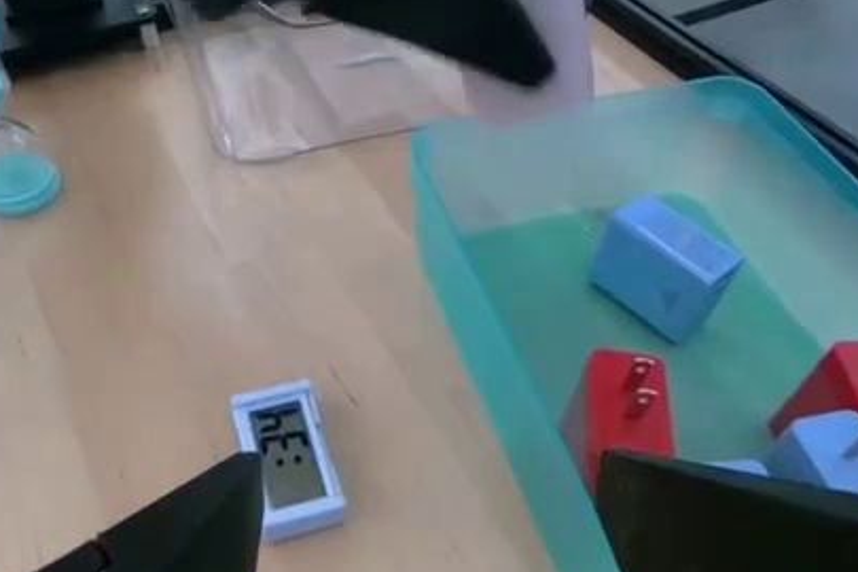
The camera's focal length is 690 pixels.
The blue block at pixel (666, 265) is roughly 6.0 cm across.
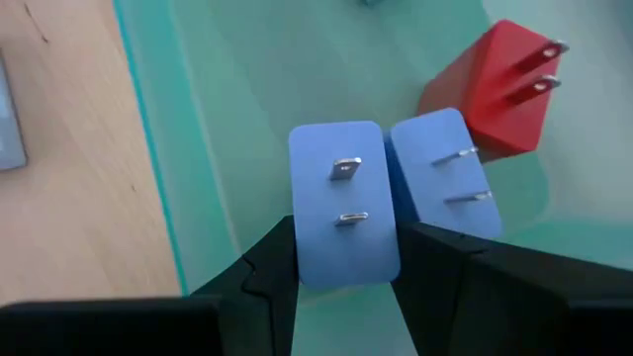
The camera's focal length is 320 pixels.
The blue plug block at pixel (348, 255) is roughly 2.7 cm across.
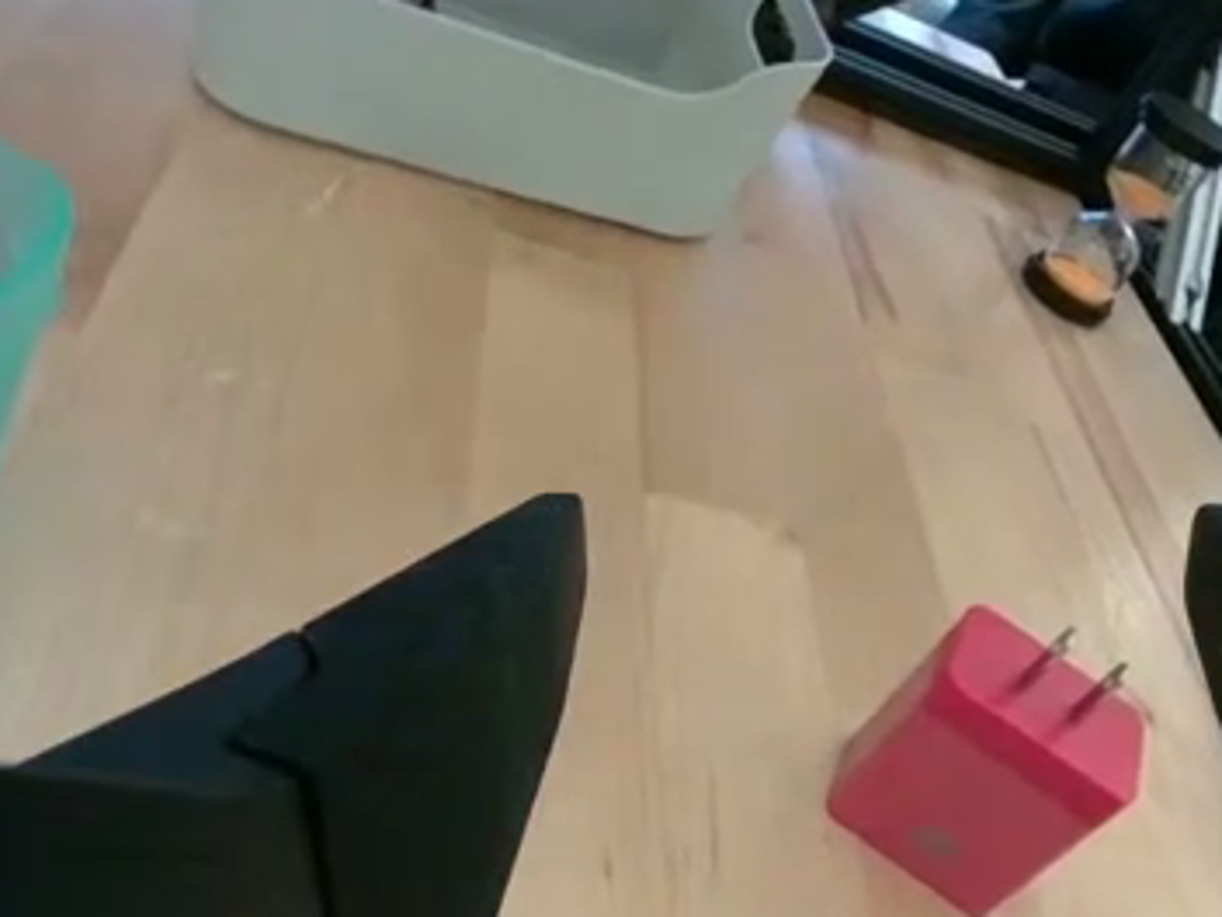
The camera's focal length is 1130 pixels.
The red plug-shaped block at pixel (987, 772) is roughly 6.0 cm across.
